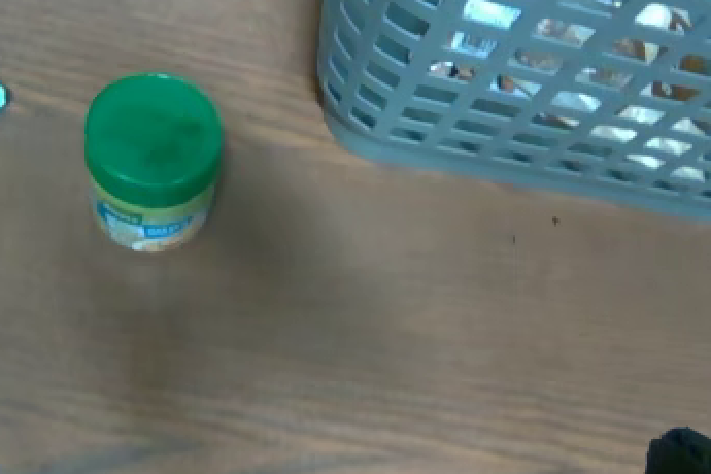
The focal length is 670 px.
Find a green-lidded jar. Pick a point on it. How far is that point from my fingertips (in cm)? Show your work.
Where the fingertips would meet: pixel (312, 462), depth ≈ 9.5 cm
Green-lidded jar: pixel (153, 118), depth ≈ 32.7 cm
Forward = object depth − fingertip depth = 32.7 − 9.5 = 23.2 cm
Right of the fingertips ≈ -8.0 cm
Down from the fingertips ≈ -8.6 cm
Distance = √(forward² + right² + down²) = √(23.2² + (-8.0)² + (-8.6)²) = 26.0 cm
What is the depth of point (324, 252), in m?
0.409
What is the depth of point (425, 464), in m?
0.368
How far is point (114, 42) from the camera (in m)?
0.440
